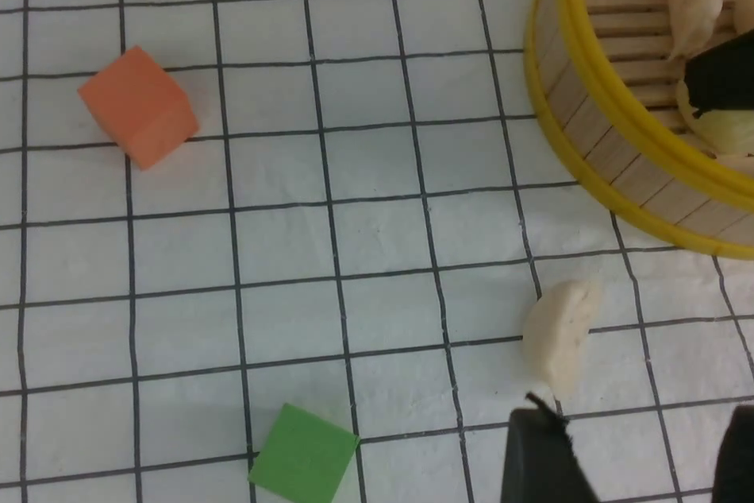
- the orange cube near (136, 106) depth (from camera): 33 centimeters
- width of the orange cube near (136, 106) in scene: 4 centimeters
